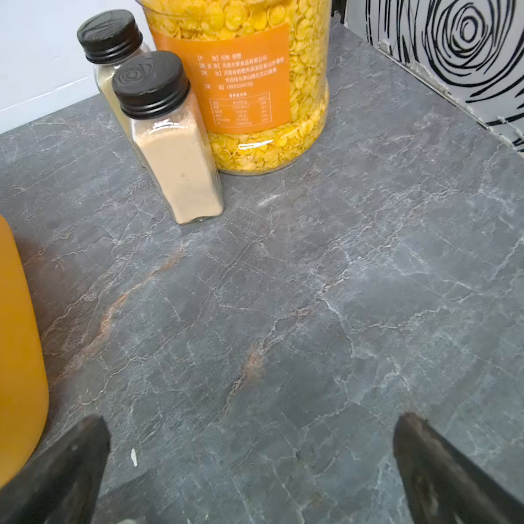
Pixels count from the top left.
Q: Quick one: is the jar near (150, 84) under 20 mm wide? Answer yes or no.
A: no
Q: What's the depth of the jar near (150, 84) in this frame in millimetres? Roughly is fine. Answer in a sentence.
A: As far as I can tell, the jar near (150, 84) is 160 mm from the camera.
